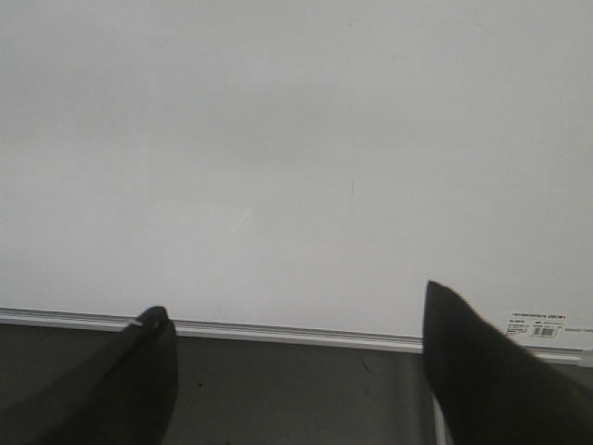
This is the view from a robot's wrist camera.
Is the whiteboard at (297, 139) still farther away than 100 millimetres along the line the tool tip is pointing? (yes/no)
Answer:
Yes
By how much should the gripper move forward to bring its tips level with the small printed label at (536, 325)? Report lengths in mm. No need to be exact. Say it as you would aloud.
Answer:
Two hundred forty-eight millimetres
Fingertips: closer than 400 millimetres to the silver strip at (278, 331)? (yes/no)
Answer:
Yes
